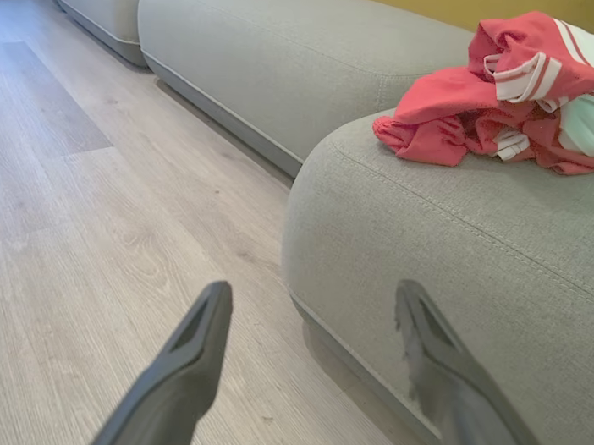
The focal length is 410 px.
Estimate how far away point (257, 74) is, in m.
0.95
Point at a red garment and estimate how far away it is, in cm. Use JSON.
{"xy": [449, 122], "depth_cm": 40.8}
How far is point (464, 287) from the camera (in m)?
0.36
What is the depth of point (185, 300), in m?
0.71
